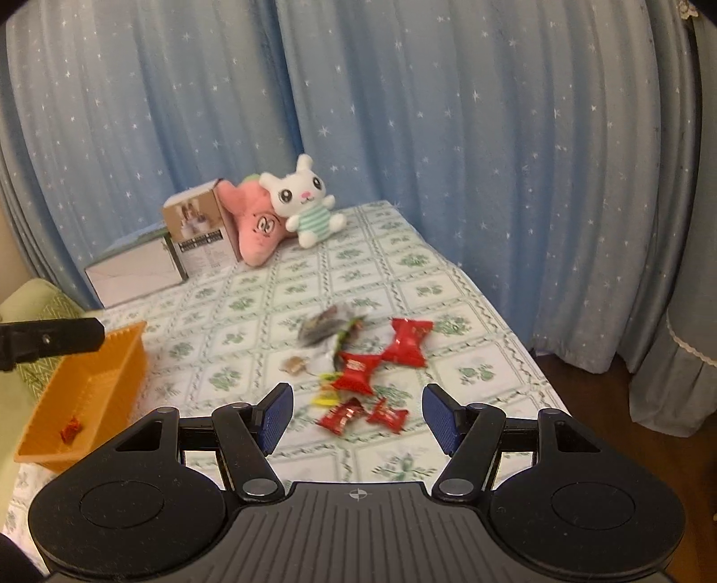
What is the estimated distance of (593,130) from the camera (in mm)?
688

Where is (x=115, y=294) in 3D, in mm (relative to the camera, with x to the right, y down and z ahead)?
(-606, -40, 688)

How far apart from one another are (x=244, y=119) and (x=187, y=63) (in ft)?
0.946

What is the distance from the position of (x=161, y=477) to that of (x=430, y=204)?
0.959m

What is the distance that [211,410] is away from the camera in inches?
14.96

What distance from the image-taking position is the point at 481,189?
2.778 feet

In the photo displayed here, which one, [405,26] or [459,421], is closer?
[459,421]

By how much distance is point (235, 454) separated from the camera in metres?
0.068

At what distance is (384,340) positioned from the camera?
1.400 feet

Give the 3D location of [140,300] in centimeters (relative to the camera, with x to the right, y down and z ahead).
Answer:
(-51.7, -2.4, 68.7)

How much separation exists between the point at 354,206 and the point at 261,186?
281 millimetres

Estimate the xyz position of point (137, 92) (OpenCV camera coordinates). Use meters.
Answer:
(-0.696, -0.693, 0.724)

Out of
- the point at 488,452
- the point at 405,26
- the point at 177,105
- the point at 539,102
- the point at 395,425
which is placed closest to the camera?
the point at 488,452

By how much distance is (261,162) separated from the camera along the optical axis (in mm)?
798

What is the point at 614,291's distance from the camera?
35.20 inches

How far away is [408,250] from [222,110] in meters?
0.678

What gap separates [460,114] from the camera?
74.3cm

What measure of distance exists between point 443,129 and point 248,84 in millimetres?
516

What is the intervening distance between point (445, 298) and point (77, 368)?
2.149 ft

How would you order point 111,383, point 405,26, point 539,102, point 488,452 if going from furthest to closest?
point 539,102
point 405,26
point 111,383
point 488,452

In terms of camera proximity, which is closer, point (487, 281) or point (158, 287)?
point (158, 287)

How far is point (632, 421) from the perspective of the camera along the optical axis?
35.55 inches

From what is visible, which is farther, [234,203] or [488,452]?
[234,203]
